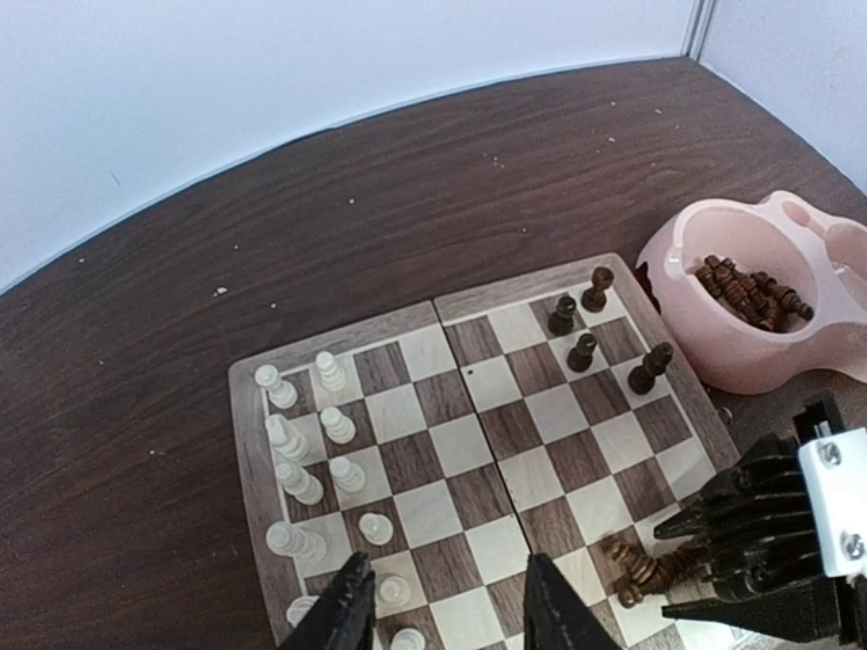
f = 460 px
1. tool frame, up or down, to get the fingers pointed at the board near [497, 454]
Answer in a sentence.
To aim directly at the board near [497, 454], the end effector must shift, in its own frame, down.
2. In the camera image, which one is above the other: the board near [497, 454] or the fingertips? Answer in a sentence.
In the camera image, the board near [497, 454] is above the fingertips.
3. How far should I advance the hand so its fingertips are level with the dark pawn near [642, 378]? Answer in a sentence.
The remaining forward travel before the fingers are even with the dark pawn near [642, 378] is 6.2 in.
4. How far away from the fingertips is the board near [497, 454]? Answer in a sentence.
From the fingertips, the distance to the board comes to 6.0 in.
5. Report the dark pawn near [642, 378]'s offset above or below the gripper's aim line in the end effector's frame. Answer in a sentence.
The up/down move of the end effector in its own frame that lines it up with the dark pawn near [642, 378] is 1.5 in down.
